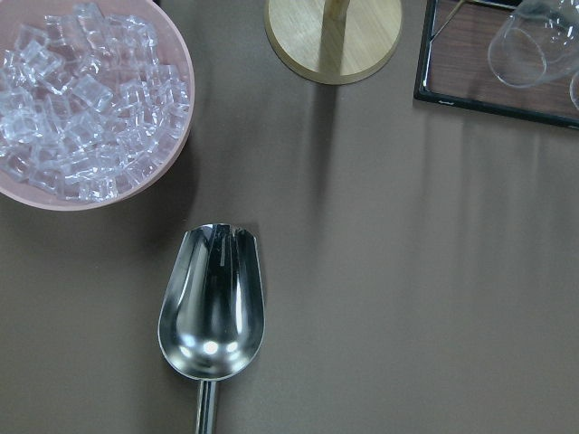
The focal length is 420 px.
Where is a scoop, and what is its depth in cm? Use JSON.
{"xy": [212, 321], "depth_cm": 39.5}
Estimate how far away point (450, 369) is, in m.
0.43
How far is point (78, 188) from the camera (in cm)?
35.9
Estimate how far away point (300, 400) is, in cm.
42.3
